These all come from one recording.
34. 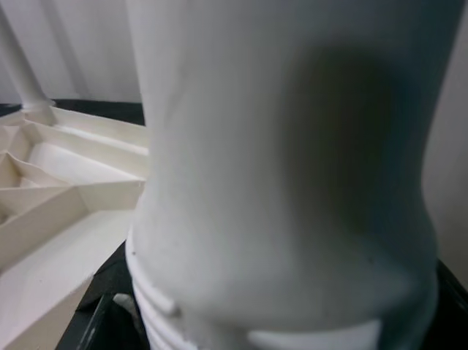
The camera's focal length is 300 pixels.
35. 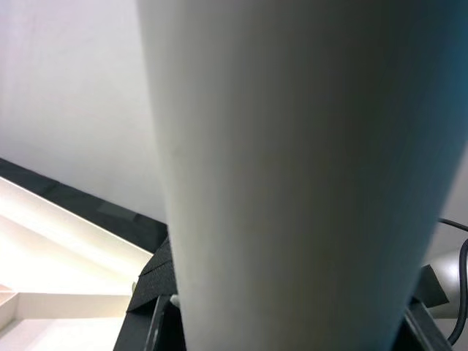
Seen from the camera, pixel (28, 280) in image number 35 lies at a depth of 11 inches.
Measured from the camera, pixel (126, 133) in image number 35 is 19 inches away.
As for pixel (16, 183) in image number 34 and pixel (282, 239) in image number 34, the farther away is pixel (16, 183) in image number 34.
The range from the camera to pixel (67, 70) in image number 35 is 17 inches.
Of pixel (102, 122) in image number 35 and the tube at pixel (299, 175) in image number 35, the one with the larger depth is pixel (102, 122) in image number 35.
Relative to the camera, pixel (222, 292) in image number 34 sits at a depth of 3 inches.
